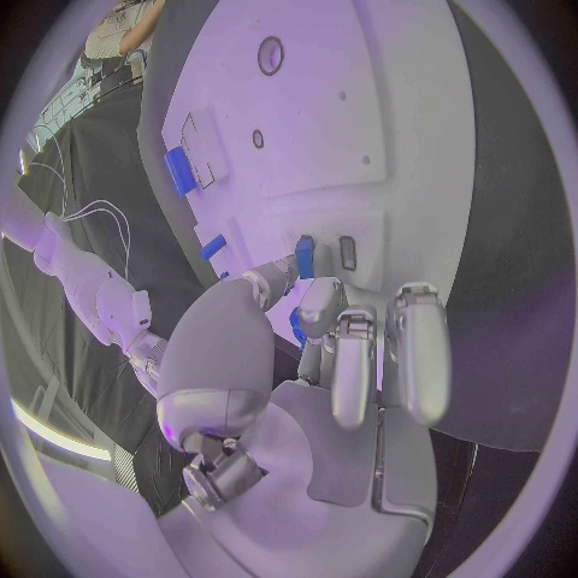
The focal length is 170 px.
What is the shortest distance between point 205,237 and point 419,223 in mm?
307

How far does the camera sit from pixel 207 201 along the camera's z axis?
21.9 centimetres

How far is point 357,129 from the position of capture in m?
0.066

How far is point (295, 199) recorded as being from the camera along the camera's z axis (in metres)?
0.125

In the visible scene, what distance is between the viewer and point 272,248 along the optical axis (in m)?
0.178

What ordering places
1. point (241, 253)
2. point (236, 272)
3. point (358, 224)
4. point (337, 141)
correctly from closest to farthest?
point (337, 141), point (358, 224), point (241, 253), point (236, 272)

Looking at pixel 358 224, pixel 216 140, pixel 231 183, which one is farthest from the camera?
pixel 231 183

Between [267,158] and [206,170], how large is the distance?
0.279ft

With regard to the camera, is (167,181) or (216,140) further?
(167,181)

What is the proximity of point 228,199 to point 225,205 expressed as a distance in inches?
0.50

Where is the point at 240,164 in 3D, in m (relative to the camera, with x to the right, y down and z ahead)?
(-0.049, -0.097, 0.134)

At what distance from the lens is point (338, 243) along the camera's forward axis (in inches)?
4.56

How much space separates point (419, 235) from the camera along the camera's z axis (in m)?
0.080

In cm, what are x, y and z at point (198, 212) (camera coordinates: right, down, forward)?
(-17.4, -11.6, 26.1)

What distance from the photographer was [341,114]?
0.066 m

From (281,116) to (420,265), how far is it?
0.400 ft

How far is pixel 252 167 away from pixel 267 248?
7.6 centimetres

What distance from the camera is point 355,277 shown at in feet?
0.402

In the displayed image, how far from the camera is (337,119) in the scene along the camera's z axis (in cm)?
6.8

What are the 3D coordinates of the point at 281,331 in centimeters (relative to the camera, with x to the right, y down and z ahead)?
(-2.1, 6.4, 31.2)

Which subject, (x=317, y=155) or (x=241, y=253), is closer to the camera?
(x=317, y=155)

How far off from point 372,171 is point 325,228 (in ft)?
0.160

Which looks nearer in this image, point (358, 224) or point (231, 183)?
point (358, 224)
